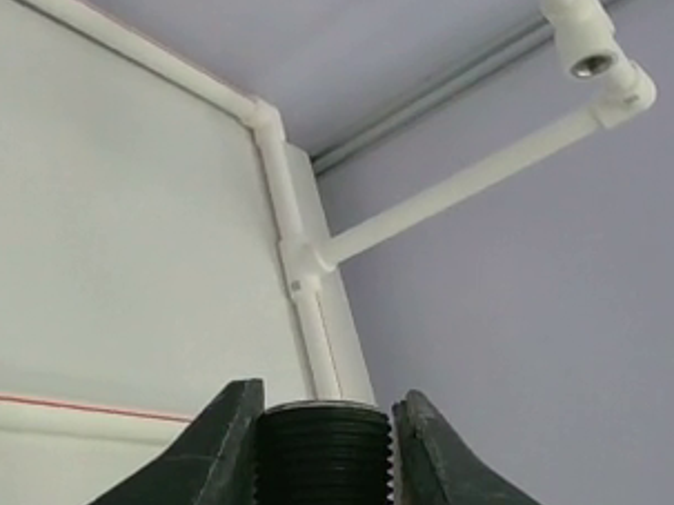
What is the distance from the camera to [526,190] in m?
0.97

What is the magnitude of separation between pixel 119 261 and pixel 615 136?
53.7 cm

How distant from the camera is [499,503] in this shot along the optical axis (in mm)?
93

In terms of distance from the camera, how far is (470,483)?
0.324 ft

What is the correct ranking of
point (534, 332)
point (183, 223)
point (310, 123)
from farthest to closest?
point (310, 123), point (534, 332), point (183, 223)

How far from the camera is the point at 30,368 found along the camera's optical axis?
57.7 cm

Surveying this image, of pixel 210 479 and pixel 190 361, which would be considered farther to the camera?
pixel 190 361

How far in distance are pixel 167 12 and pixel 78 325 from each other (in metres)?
0.36

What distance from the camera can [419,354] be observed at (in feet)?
3.25

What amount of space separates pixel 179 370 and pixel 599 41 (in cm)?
40.2

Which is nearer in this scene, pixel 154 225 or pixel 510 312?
pixel 154 225

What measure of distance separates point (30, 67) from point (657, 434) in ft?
2.16

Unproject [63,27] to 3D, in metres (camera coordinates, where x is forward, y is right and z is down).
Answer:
(0.779, -0.244, -0.200)

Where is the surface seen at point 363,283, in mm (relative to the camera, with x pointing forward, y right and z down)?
(1058, 32, 39)

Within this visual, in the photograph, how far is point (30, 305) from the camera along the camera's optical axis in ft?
1.97

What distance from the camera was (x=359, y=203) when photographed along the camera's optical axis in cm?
109.2

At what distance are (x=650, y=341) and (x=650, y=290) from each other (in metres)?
0.05

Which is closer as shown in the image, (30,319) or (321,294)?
(30,319)

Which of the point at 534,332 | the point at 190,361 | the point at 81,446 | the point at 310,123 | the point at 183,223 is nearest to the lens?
the point at 81,446

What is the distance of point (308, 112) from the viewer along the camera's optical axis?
1.05 m

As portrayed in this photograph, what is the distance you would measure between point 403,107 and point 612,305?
35.7 cm

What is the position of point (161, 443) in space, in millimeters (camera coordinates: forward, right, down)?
(642, -132, 143)

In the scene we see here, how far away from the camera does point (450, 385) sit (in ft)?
3.15
